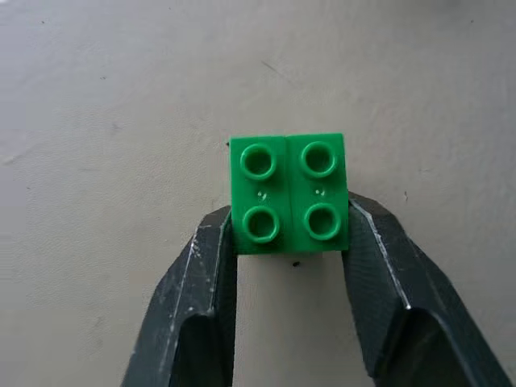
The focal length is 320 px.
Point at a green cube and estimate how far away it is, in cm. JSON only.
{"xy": [289, 189], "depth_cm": 9.2}
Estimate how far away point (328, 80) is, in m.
0.116
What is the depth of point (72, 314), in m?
0.106
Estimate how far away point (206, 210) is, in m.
0.102
